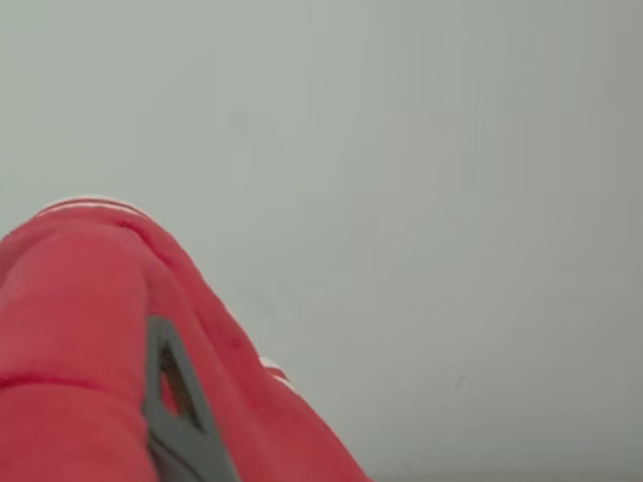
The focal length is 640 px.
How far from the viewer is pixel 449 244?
1.943 ft

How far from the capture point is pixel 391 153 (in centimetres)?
56.3

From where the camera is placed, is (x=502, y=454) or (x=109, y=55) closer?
(x=109, y=55)

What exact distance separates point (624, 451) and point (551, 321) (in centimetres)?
15.8

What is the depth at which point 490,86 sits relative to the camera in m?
0.563

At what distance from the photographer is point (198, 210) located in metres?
0.546

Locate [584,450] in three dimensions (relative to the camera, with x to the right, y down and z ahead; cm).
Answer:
(24.0, 19.9, 66.4)

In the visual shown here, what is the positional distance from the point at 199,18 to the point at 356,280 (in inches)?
10.21

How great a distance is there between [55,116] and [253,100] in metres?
0.167

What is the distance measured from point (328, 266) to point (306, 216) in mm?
50

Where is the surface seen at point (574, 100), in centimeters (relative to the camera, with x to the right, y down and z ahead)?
(18.9, -10.8, 57.6)

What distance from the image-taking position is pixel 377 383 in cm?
61.4

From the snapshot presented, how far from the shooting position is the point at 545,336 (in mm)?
627

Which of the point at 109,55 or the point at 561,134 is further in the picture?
the point at 561,134

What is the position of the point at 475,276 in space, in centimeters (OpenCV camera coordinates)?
(12.6, 3.3, 60.3)

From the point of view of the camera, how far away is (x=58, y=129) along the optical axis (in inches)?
19.95

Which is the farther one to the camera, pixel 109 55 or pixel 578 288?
pixel 578 288

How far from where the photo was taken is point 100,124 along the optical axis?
51.3 centimetres

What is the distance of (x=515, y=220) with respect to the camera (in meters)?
0.595

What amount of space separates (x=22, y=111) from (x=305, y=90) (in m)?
0.237

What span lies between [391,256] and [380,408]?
0.148m
